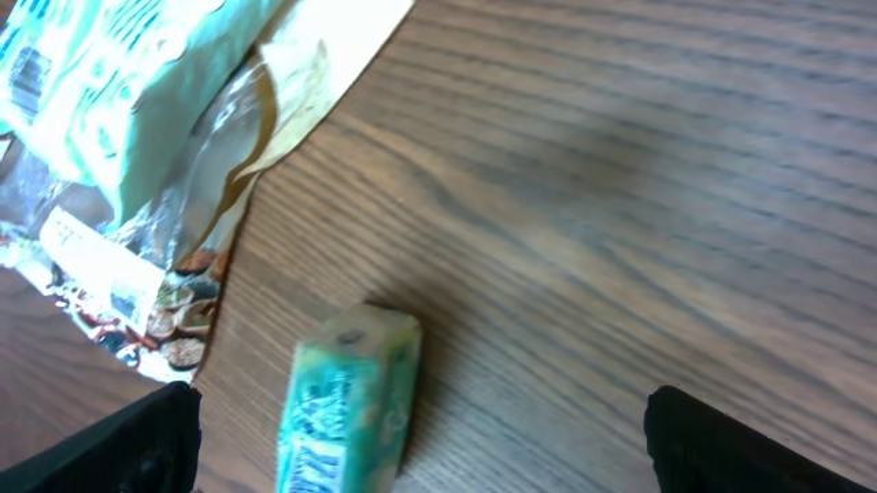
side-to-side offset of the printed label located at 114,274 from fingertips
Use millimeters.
Maybe 128 millimeters to the left.
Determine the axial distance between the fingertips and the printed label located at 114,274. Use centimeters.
Estimated 8.2 centimeters.
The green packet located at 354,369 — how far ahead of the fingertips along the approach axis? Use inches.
About 1.0 inches along the axis.
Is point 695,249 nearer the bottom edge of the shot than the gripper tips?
No.
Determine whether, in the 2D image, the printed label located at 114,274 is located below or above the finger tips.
The printed label located at 114,274 appears above the finger tips in the 2D image.
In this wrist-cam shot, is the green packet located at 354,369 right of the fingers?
No.
